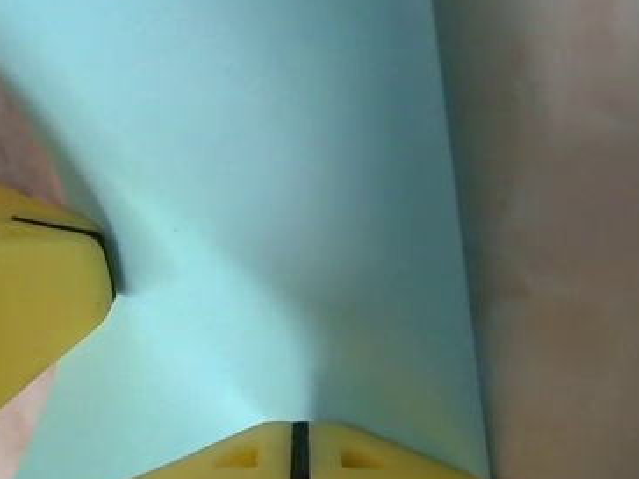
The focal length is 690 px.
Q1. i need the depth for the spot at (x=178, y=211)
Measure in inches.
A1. 4.1in

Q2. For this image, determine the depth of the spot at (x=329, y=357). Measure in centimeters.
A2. 8.8cm

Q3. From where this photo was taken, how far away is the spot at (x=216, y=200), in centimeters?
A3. 9.6cm

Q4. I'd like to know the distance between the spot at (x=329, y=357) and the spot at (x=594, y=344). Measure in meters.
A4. 0.034m

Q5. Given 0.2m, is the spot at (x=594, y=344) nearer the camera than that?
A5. yes

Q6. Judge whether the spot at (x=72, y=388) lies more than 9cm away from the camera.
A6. yes

